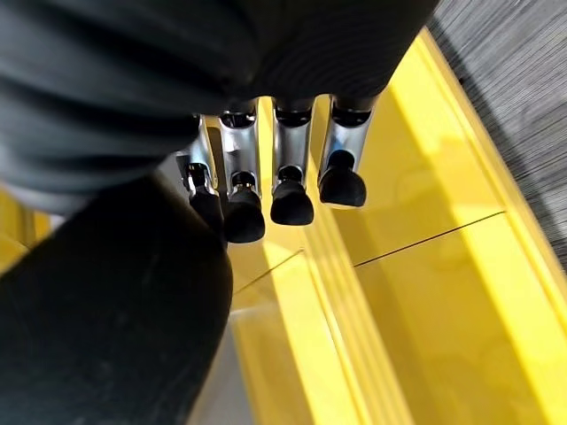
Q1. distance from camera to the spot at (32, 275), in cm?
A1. It's roughly 6 cm from the lens.

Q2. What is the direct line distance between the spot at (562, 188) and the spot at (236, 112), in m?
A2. Close to 0.66 m.

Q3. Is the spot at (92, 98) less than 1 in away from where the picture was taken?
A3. no

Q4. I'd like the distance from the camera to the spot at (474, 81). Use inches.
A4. About 23 in.

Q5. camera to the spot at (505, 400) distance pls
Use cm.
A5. About 41 cm from the camera.

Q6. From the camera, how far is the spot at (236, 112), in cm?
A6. Looks like 12 cm.

